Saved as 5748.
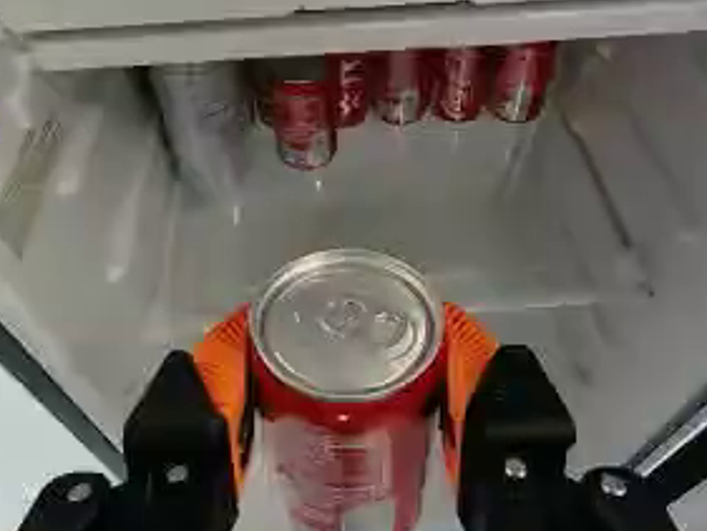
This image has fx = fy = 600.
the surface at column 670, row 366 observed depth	44.8 centimeters.
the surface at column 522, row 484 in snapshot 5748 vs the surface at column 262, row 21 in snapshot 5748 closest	The surface at column 522, row 484 in snapshot 5748.
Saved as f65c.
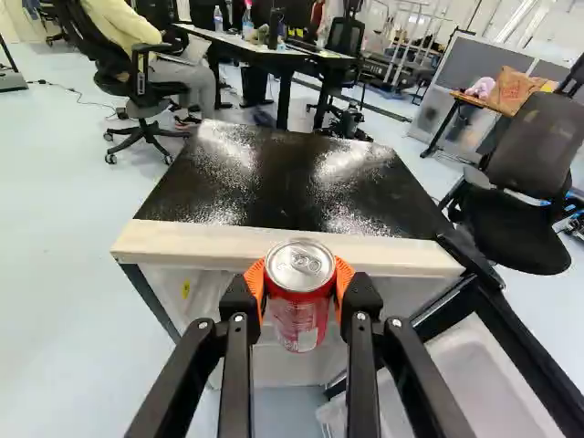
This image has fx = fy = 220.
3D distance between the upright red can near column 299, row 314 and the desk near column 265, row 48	194.4 centimeters.
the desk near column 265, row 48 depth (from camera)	154.5 centimeters.
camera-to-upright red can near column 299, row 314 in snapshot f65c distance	16.9 centimeters.
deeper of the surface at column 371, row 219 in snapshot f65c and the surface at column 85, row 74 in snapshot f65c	The surface at column 85, row 74 in snapshot f65c.
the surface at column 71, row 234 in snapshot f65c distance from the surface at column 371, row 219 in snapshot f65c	156.5 centimeters.
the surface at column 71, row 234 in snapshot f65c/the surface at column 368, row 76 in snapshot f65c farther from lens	The surface at column 368, row 76 in snapshot f65c.
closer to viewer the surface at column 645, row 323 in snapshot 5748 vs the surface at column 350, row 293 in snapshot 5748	The surface at column 350, row 293 in snapshot 5748.
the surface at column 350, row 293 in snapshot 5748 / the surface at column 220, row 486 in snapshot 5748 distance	6.2 centimeters.
